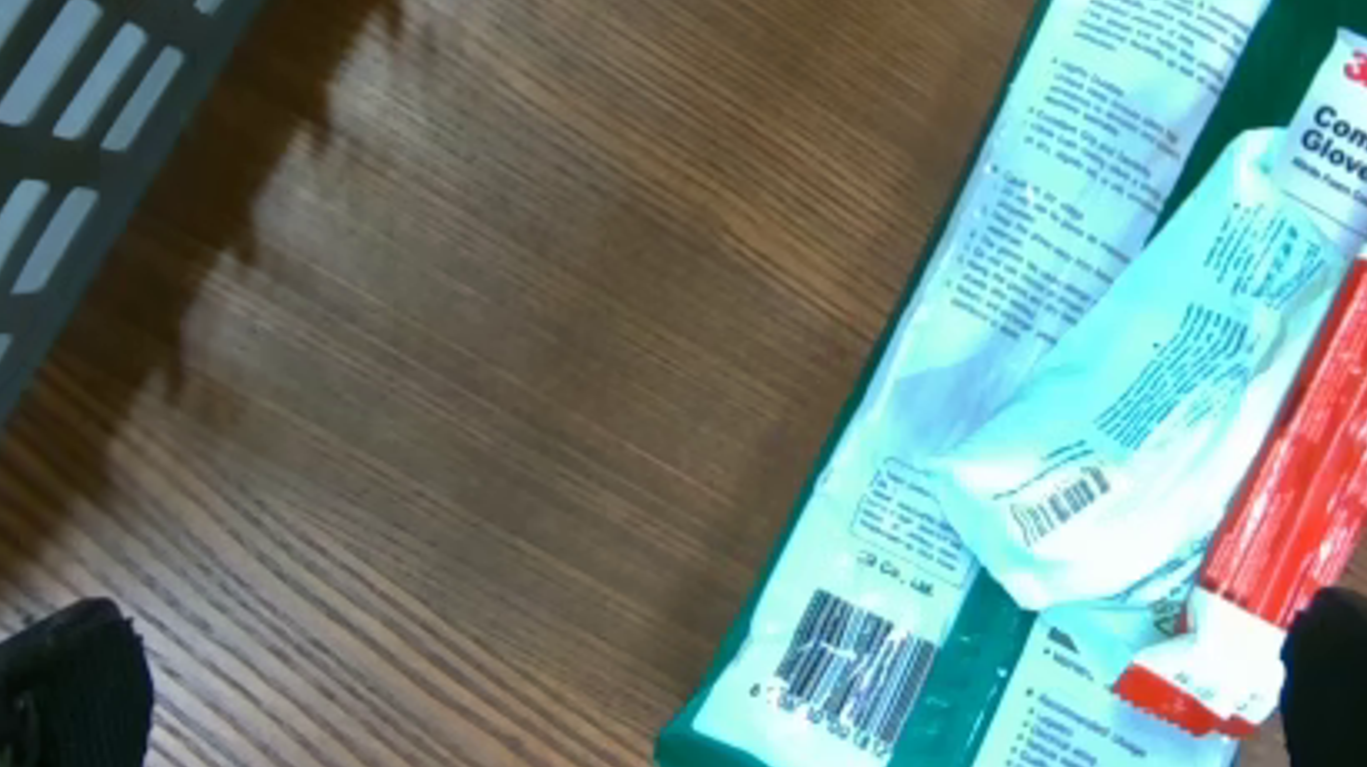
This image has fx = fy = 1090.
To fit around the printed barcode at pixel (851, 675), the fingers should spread 3.5cm.
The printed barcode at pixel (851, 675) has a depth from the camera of 27.1cm.
